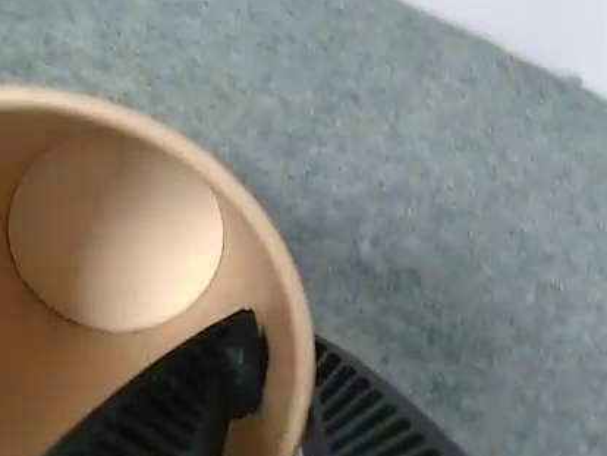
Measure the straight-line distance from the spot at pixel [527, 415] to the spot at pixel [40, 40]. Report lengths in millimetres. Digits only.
366
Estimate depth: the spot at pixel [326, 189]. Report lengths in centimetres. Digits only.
41.2
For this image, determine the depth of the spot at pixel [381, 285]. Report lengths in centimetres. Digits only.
40.1
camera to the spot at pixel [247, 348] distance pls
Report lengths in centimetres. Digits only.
12.0
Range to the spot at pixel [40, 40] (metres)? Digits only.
0.395
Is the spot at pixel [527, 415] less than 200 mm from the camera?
no
